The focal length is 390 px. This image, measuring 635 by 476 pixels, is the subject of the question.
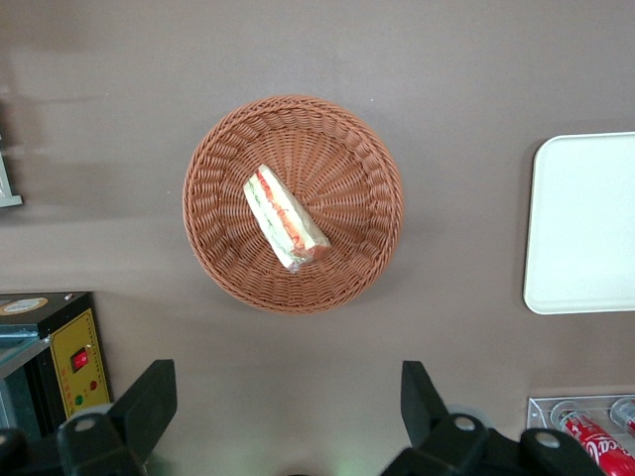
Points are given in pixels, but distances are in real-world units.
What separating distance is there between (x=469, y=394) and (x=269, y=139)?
1.688 feet

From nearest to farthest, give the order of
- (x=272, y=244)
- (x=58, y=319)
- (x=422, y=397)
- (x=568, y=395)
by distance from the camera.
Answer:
(x=422, y=397) < (x=272, y=244) < (x=58, y=319) < (x=568, y=395)

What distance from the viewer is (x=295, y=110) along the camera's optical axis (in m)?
0.48

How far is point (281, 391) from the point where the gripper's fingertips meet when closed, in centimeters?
51.4

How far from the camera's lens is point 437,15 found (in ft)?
1.64

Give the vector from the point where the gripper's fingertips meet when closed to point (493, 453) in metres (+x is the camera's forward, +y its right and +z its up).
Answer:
(-0.065, 0.057, -0.002)

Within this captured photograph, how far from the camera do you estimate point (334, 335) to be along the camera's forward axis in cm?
61.1

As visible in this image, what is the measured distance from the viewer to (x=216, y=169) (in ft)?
1.73

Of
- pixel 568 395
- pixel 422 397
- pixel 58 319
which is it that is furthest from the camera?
pixel 568 395

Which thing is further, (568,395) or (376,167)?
(568,395)

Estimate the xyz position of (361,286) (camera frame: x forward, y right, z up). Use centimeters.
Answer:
(53.4, 5.7, -6.0)

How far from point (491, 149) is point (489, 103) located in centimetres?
6.2

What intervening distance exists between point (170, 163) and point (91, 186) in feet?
0.41

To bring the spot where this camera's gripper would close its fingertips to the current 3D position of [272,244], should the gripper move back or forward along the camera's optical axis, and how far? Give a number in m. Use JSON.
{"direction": "forward", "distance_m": 0.323}

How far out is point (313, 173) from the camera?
1.762 ft

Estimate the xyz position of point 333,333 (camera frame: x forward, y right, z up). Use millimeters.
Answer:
(610, 22, -144)

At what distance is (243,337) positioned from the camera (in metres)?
0.61

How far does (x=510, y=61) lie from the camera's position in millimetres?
512

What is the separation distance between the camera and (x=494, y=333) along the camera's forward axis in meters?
0.61

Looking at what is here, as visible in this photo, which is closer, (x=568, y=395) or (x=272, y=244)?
(x=272, y=244)

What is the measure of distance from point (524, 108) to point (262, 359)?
53.8cm

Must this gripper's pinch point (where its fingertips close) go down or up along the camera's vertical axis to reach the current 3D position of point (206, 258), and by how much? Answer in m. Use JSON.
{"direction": "up", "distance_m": 0.031}

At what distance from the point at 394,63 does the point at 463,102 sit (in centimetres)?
10.9

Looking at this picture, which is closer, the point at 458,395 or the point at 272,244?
the point at 272,244

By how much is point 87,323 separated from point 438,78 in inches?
24.47

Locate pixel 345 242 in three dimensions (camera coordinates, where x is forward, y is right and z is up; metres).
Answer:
(0.561, 0.037, 0.001)

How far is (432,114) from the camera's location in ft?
1.74
